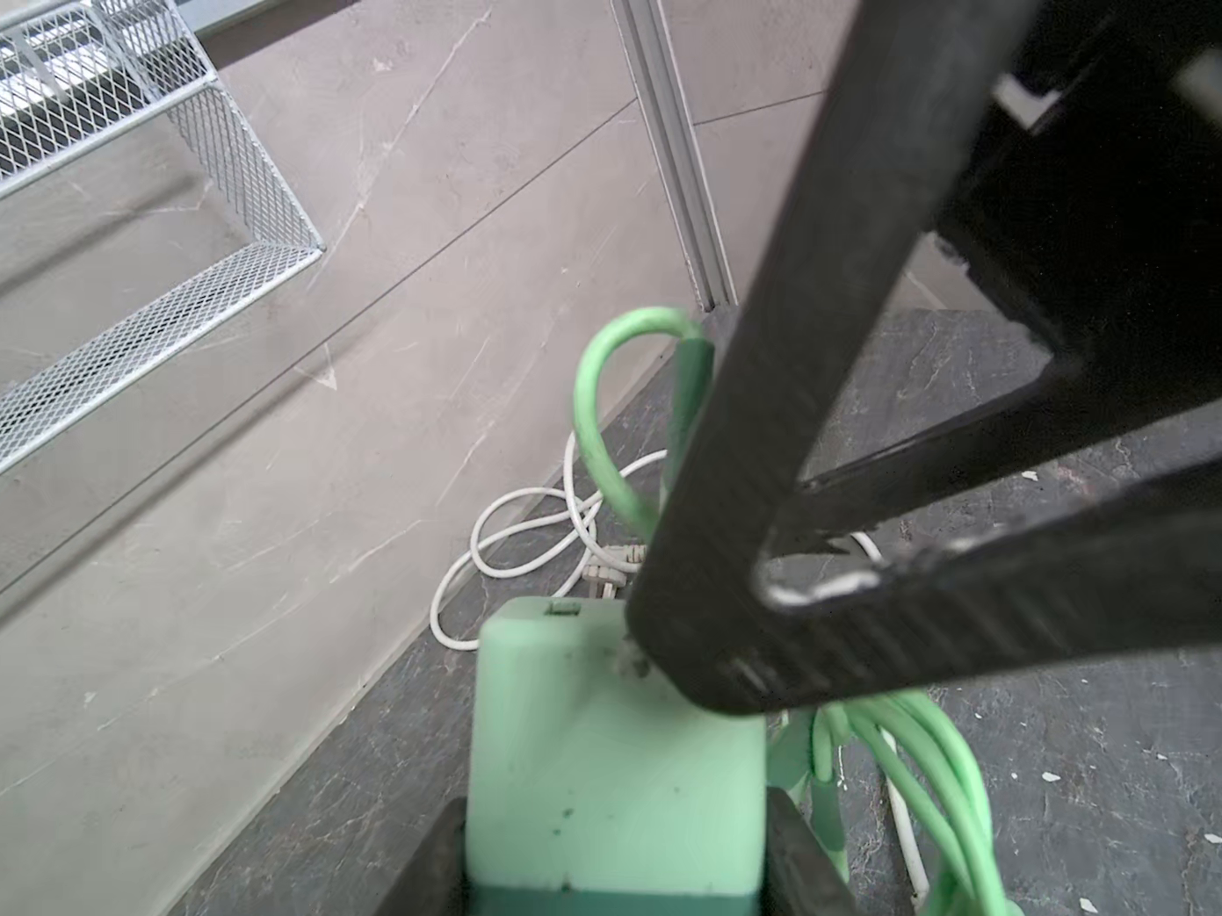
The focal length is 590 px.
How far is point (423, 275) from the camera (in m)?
0.51
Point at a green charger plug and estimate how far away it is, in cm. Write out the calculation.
Position in the image: (614, 806)
Opposite edges: (469, 787), (764, 798)
Span in the image = √((764 - 469)² + (798 - 787)²) = 295 px
Actual span ≈ 4.0 cm
Distance = focal length × actual span / span in the image = 590 × 4.0 / 295 = 8.0 cm
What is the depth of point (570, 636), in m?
0.08
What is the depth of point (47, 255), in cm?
34.6
